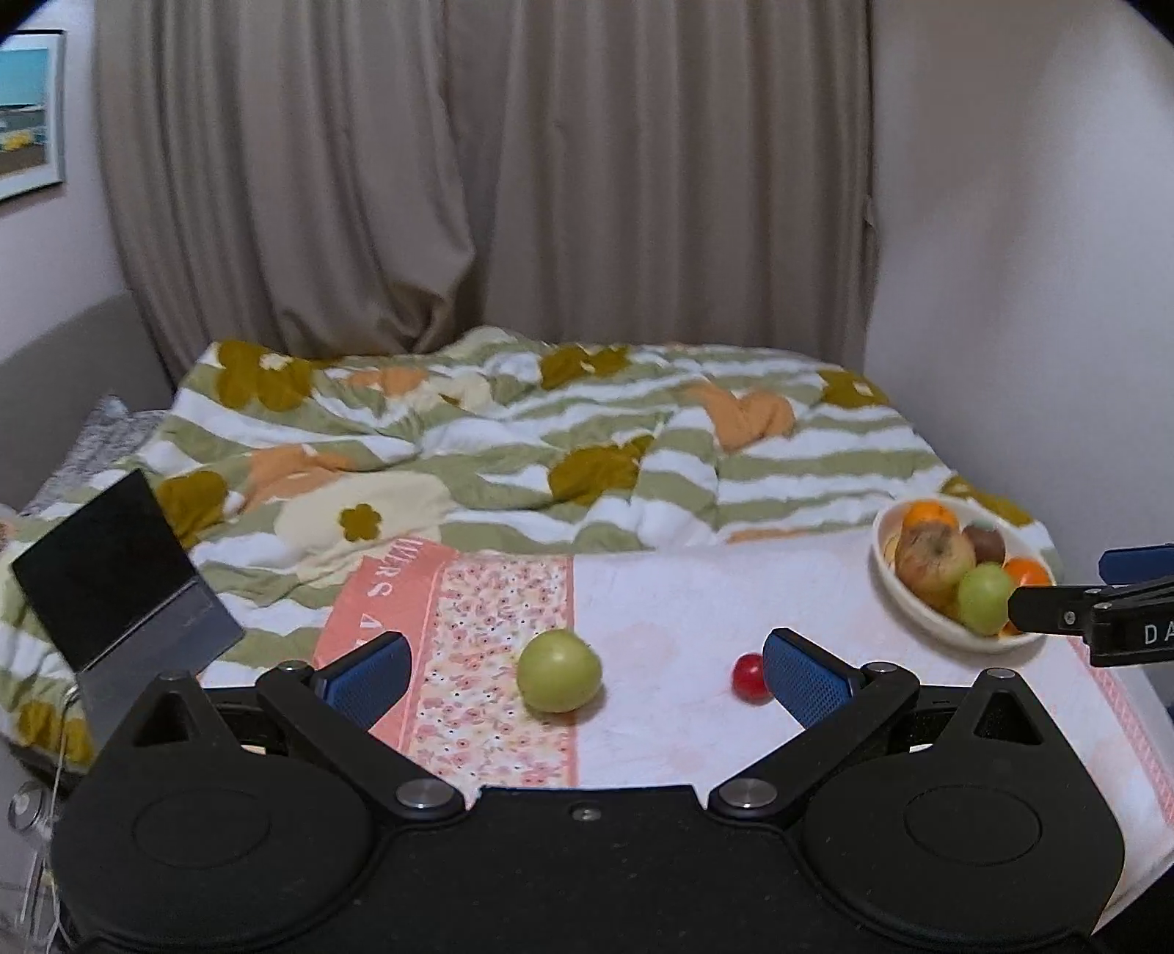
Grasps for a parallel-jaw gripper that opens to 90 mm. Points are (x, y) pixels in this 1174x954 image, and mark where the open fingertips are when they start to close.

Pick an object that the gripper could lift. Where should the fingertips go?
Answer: [[502, 690], [616, 679]]

